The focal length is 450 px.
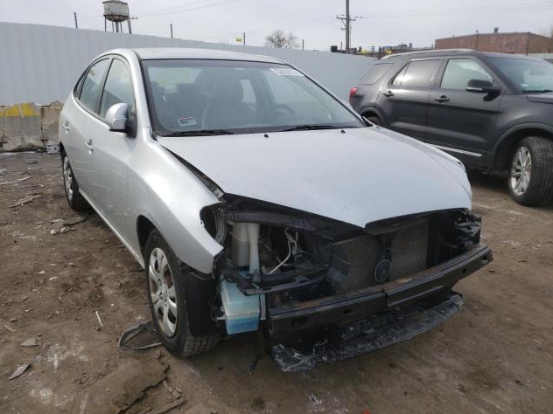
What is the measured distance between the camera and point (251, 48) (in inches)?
536

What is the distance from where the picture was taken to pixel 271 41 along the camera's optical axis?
5435cm

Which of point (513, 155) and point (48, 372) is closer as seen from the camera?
point (48, 372)

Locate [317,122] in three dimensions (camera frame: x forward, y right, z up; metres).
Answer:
(3.33, 0.30, 0.63)

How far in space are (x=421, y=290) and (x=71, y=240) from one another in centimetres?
344

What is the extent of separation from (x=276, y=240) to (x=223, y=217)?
338mm

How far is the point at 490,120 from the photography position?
5796 millimetres

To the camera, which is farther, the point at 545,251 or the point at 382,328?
the point at 545,251

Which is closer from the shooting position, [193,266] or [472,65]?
[193,266]

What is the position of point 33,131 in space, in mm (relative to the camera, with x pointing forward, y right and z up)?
(8571, -4631, 1443)

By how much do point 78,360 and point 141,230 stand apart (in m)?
0.83

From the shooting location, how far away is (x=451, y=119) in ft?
20.5

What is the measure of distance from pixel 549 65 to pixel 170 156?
6.31 m

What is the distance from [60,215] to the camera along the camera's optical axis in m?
5.10

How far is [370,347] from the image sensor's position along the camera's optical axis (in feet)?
7.47

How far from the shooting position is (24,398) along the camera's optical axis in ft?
7.60

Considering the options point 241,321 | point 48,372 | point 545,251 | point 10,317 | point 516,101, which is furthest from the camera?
point 516,101

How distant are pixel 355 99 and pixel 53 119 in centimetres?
571

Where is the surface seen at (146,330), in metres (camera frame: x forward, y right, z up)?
(2.86, -0.83, -0.79)

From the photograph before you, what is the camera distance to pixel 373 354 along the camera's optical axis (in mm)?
2700

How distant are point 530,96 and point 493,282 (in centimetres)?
302

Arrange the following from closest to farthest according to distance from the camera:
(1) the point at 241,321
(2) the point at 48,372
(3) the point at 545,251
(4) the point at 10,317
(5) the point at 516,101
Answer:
1. (1) the point at 241,321
2. (2) the point at 48,372
3. (4) the point at 10,317
4. (3) the point at 545,251
5. (5) the point at 516,101

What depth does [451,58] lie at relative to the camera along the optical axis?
647cm
